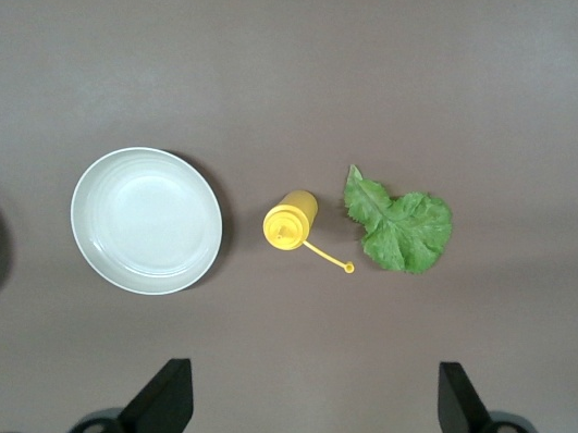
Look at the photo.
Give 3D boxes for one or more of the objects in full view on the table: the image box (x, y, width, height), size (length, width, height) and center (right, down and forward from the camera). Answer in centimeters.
- yellow squeeze bottle: [263, 190, 92, 84], [9.9, 4.6, 15.0], [2.8, 1.4, 49.7] cm
- green lettuce leaf: [344, 165, 108, 108], [15.3, 10.7, 2.6], [13.6, 1.2, 54.6] cm
- white plate: [71, 148, 151, 147], [19.2, 19.1, 2.1], [-18.5, 0.8, 59.3] cm

